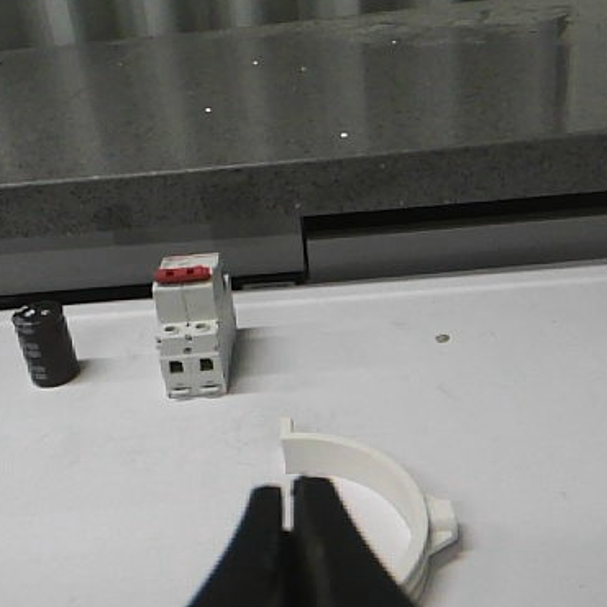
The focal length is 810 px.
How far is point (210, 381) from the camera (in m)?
0.468
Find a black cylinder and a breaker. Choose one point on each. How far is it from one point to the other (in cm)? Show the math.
Black cylinder: pixel (46, 345), depth ≈ 48.8 cm
Breaker: pixel (194, 327), depth ≈ 45.9 cm
Difference in the image plane ≈ 9.3 cm
Depth difference = 48.8 - 45.9 = 2.9 cm
Distance = sqrt(difference in the image plane^2 + depth difference^2) = sqrt(9.3^2 + 2.9^2) = 9.7 cm
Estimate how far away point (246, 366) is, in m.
0.499
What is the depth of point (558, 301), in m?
0.528
